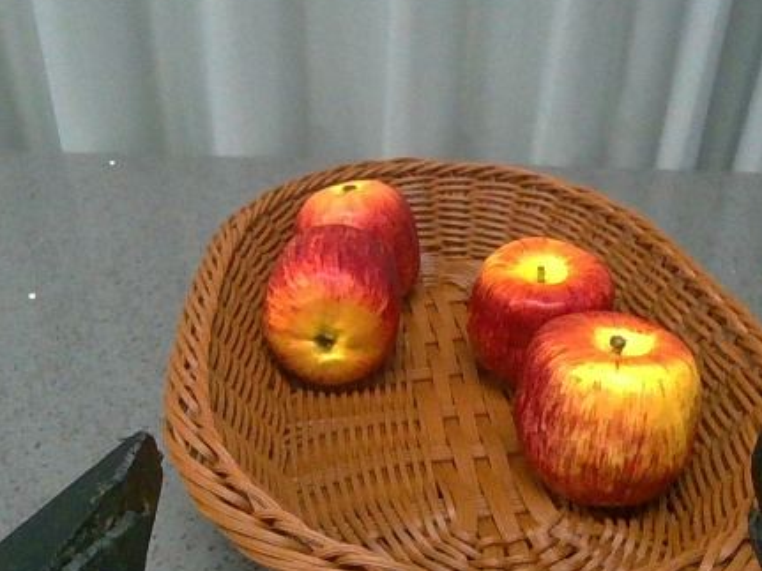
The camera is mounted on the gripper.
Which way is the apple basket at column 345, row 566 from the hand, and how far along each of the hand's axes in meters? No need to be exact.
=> left by 0.02, down by 0.09, forward by 0.05
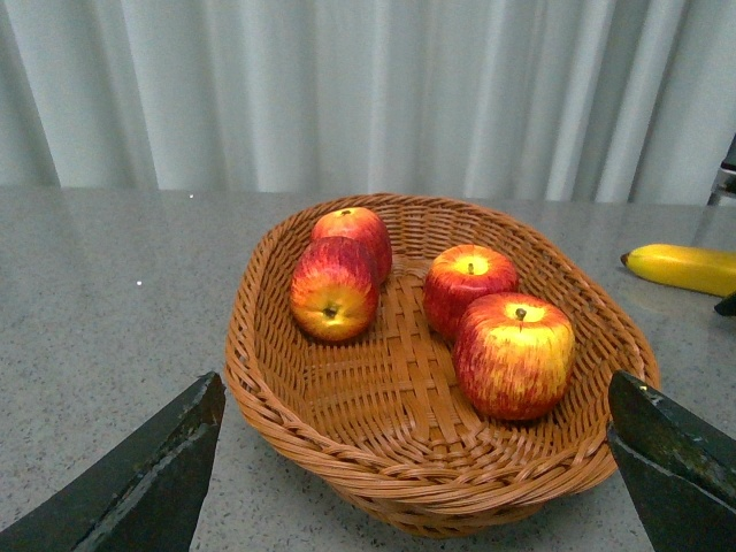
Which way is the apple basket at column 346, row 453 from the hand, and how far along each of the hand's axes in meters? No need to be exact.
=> left by 0.02, down by 0.08, forward by 0.05
